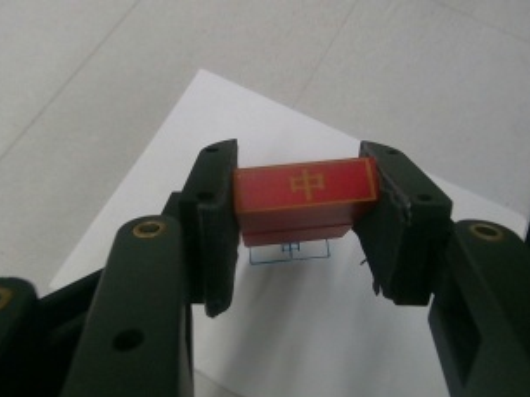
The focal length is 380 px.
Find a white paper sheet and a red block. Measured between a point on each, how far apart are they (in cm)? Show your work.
White paper sheet: pixel (314, 347), depth ≈ 13.1 cm
Red block: pixel (300, 201), depth ≈ 9.1 cm
Offset in the image plane ≈ 5.1 cm
Depth offset = 13.1 − 9.1 = 4.0 cm
Distance = √(offset in the image plane² + depth offset²) = √(5.1² + 4.0²) = 6.5 cm
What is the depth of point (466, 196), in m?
0.15
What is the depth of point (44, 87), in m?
0.16
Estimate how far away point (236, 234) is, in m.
0.10
